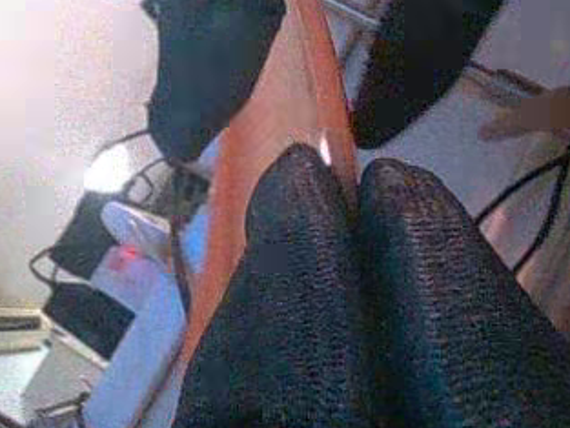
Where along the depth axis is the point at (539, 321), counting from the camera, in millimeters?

The point at (539, 321) sits about 68 millimeters away.

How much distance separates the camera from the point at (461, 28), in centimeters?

Close to 17.4 centimeters.

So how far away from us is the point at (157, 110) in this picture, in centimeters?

Approximately 19.2 centimeters.

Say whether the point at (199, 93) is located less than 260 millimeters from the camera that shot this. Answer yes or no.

Yes

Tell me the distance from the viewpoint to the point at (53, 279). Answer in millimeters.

656 millimeters, roughly.

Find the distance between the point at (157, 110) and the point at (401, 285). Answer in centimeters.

That's roughly 13.4 centimeters.

